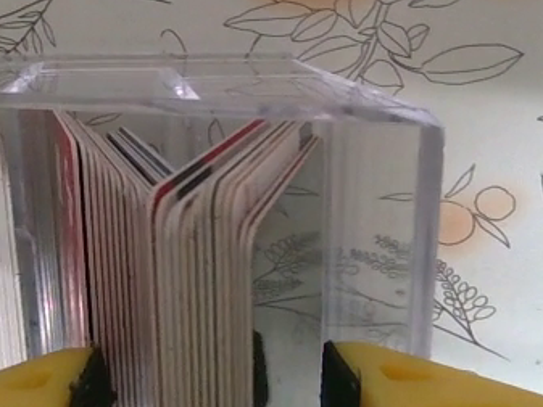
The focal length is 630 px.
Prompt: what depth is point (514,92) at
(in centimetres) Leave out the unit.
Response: 14.0

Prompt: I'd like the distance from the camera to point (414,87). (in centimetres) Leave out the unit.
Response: 14.2

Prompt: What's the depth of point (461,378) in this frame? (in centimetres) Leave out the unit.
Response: 8.1

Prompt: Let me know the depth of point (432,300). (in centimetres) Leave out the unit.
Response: 15.8

